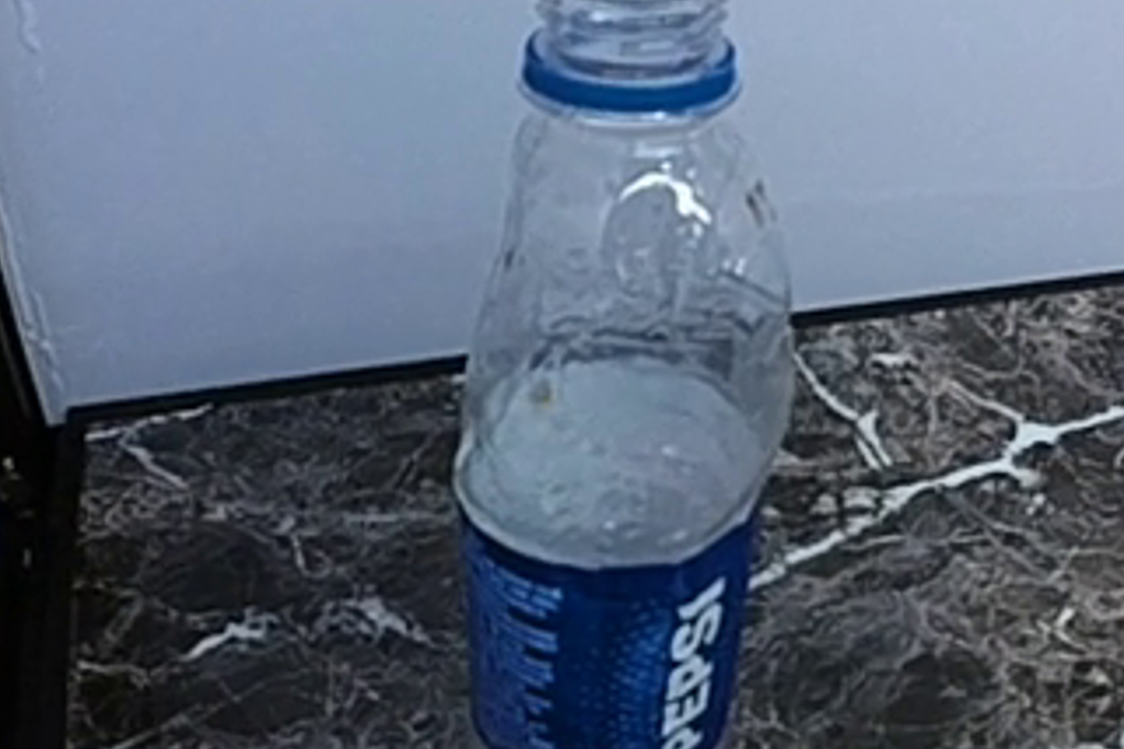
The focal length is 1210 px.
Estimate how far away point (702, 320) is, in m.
0.184
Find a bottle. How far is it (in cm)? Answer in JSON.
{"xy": [632, 341], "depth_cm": 18.1}
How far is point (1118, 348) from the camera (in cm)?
50.2
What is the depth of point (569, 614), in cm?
20.5
